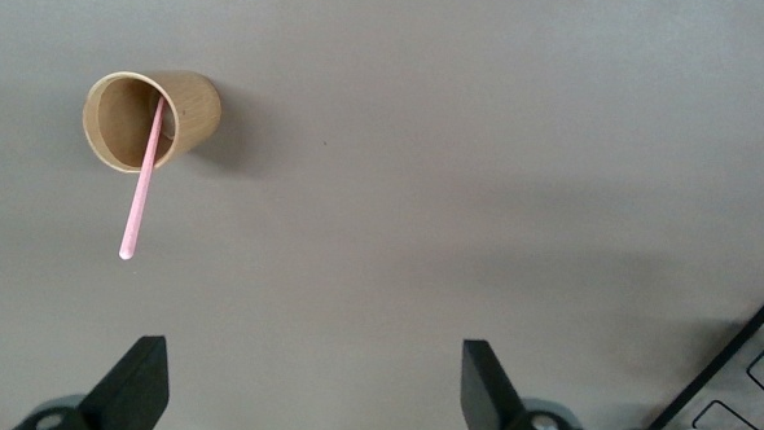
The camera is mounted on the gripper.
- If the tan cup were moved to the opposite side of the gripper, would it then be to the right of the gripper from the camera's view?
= yes
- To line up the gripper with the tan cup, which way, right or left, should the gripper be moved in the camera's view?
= left
